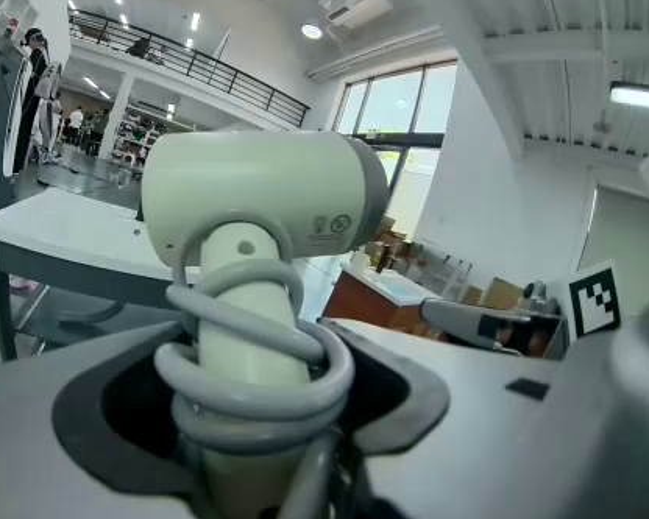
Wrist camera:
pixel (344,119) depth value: 5.82 m.
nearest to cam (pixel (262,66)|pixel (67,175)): Pixel (67,175).
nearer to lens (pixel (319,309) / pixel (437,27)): Pixel (319,309).
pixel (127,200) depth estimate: 2.08 m.
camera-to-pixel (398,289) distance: 1.31 m.
